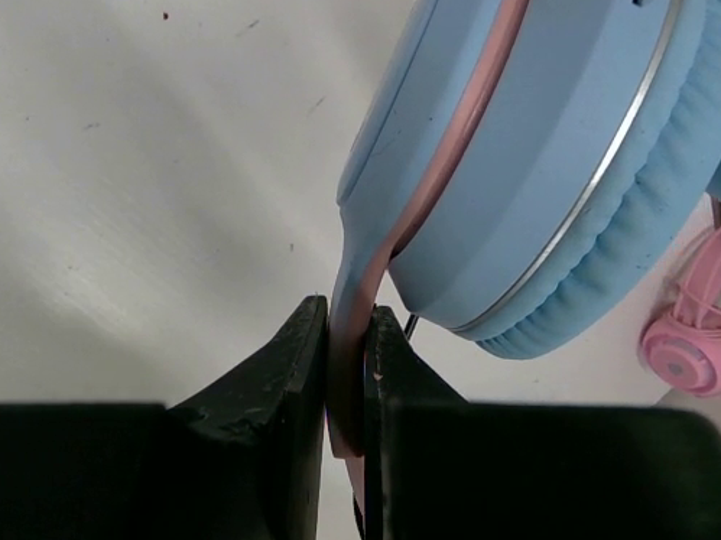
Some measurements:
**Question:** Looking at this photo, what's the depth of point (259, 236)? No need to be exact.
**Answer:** about 39 centimeters

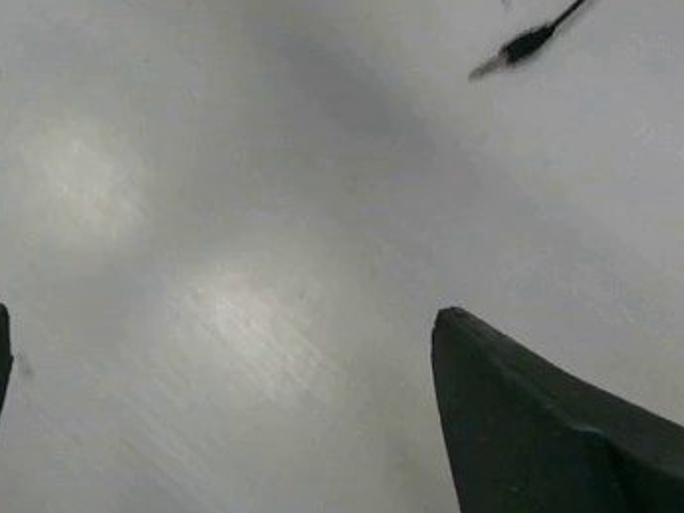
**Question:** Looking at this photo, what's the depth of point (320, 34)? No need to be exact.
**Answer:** about 30 centimeters

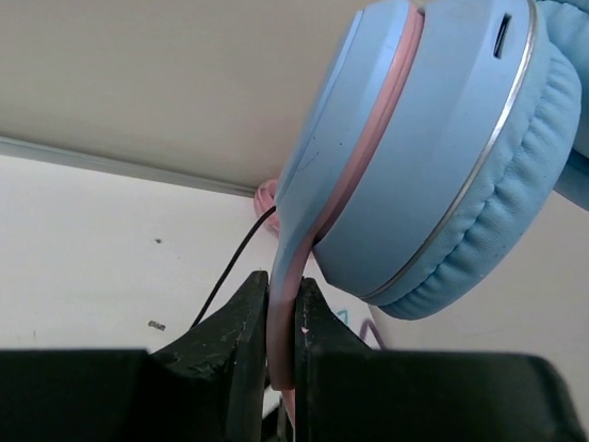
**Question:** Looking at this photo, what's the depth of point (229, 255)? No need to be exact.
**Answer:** about 87 centimeters

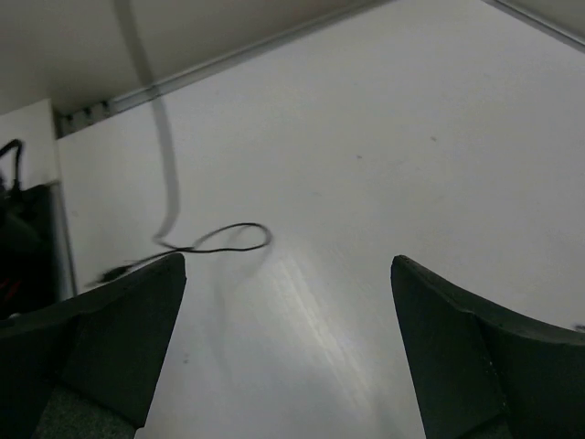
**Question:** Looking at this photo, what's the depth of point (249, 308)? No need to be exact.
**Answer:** about 34 centimeters

